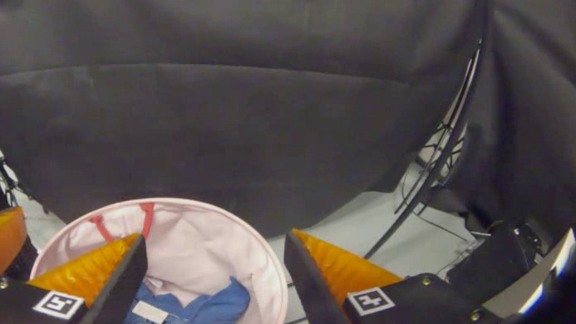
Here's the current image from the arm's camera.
**Question:** If you measured straight from the spot at (387, 135) to the grey floor at (350, 226) with a ruler, what would you get?
**Answer:** 735 mm

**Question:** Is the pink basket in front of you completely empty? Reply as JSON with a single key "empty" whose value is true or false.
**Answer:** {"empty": false}

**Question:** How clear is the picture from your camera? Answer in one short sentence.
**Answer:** The picture is somewhat soft and grainy, but the main objects are still easy to make out.

**Question:** depth from camera for the spot at (387, 135)
**Answer:** 864 mm

**Question:** At what distance from the camera does the grey floor at (350, 226) appear?
**Answer:** 1411 mm

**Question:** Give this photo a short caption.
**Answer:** Gripper over a pink fabric basket

